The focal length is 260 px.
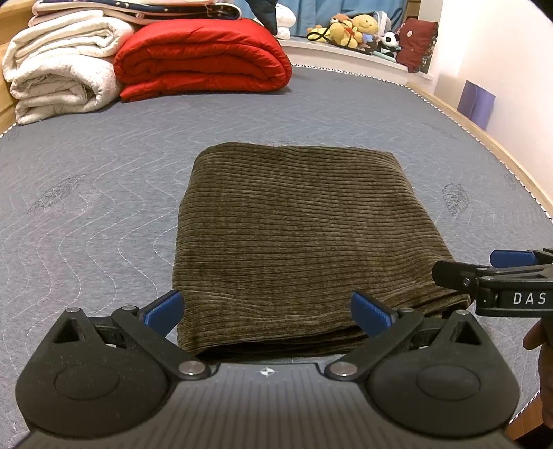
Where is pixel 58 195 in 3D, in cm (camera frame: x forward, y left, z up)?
(39.7, 43.8, 7.2)

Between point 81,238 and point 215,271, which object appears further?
point 81,238

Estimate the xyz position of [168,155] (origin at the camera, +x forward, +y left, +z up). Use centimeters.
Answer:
(50.6, 21.7, 15.7)

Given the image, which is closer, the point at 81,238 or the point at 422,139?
the point at 81,238

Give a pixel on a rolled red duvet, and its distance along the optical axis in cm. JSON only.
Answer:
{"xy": [204, 58], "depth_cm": 70.7}

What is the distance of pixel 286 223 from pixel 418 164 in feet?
1.632

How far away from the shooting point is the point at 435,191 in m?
0.507

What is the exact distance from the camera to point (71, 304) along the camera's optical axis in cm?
25.7

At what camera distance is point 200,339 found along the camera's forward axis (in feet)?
0.614

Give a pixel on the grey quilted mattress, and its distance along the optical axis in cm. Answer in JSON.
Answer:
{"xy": [86, 207], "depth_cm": 38.1}

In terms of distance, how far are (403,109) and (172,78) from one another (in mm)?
923

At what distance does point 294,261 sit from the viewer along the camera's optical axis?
26.3cm

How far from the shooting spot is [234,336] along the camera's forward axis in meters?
0.186

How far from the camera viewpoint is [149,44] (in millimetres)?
617

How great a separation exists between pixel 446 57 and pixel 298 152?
1.726 metres

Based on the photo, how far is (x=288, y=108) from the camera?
73.9 centimetres

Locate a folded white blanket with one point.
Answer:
(58,86)

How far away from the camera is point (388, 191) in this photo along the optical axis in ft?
1.066

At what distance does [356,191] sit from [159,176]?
13.83 inches

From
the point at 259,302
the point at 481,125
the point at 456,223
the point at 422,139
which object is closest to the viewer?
the point at 259,302
